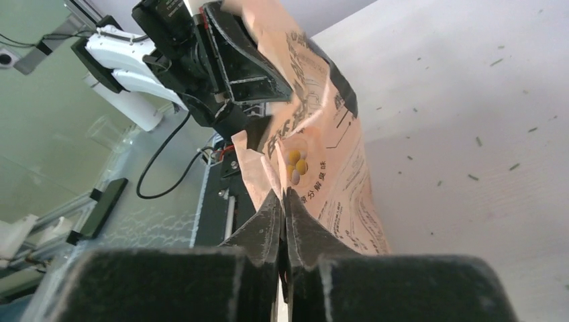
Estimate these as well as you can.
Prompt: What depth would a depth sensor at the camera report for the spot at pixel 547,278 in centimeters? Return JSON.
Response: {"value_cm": 22.1}

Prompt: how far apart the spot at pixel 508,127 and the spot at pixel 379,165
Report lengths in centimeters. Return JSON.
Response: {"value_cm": 14.0}

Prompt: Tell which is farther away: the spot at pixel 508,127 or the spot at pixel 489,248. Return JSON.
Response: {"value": "spot at pixel 508,127"}

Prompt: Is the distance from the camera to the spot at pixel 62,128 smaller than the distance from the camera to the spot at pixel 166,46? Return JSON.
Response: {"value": false}

